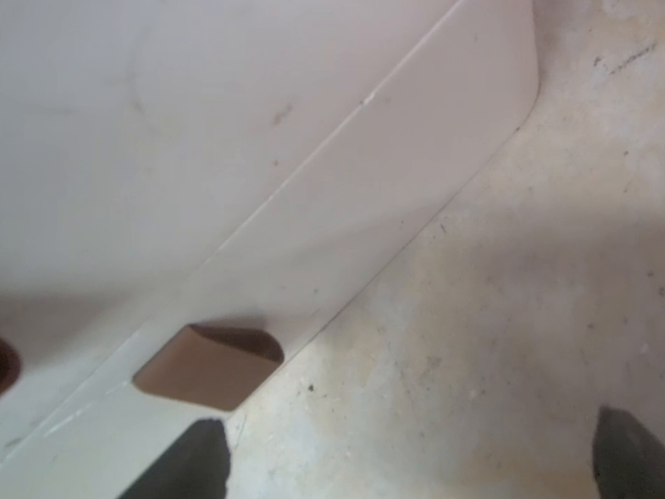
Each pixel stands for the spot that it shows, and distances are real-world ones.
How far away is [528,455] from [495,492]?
0.01 m

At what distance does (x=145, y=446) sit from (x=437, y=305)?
0.09m

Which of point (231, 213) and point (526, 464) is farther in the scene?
point (526, 464)

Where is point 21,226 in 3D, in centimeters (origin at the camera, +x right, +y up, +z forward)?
(-4.0, 0.3, 7.0)

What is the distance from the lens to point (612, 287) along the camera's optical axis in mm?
134

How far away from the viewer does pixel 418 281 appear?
0.16m

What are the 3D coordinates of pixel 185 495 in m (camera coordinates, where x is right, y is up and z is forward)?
(-0.024, -0.039, 0.090)

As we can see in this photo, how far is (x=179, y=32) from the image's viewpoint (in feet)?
0.20

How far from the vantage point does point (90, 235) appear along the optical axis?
0.254 ft

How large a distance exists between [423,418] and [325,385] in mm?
36

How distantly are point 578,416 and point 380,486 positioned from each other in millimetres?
65

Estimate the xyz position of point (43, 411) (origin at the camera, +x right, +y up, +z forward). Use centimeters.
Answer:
(-5.4, -2.8, 10.4)

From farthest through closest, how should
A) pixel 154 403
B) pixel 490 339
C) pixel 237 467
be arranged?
pixel 237 467 > pixel 490 339 > pixel 154 403

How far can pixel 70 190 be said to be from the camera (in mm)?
70

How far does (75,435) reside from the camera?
118mm

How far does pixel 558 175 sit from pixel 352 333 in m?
0.09

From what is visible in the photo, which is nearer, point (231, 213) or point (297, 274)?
point (231, 213)

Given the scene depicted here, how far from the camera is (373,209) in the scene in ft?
0.44

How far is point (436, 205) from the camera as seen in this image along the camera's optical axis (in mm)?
156

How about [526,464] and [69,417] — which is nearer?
[69,417]

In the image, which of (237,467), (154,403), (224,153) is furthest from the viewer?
(237,467)

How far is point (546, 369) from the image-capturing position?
140mm

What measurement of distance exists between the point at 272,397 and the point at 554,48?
157 millimetres
